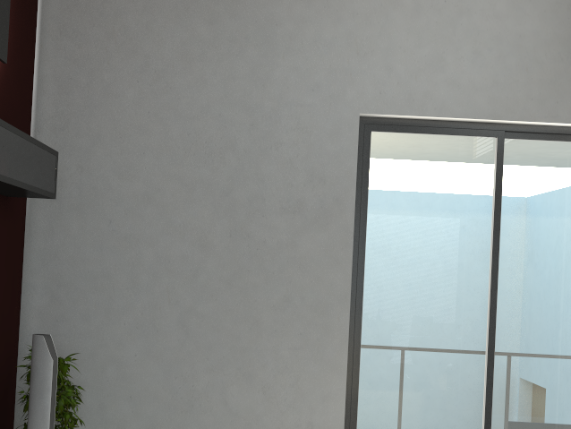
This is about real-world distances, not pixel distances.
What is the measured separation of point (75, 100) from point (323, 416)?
9.00 feet

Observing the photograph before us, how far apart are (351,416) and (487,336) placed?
109 cm

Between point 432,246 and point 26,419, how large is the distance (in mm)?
2945

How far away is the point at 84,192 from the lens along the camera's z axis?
5395 mm

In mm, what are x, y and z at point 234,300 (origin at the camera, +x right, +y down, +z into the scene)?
(-346, 587, 5387)

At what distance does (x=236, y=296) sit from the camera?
212 inches

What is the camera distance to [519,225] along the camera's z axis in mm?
5621

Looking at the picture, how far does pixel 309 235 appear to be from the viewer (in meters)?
5.43

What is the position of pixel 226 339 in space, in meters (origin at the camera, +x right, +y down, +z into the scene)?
(-0.40, 0.85, 5.37)

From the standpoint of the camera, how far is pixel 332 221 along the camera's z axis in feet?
17.9

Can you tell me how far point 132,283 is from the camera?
17.6 ft

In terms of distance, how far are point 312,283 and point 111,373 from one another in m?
1.51

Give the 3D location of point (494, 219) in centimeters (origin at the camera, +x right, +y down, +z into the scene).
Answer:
(145, 4, 559)

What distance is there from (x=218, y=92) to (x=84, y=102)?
0.93 m

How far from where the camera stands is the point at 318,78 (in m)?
5.50

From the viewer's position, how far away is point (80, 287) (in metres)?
5.36

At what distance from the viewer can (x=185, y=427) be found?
5319 millimetres

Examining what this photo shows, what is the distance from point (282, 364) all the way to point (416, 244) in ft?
4.09
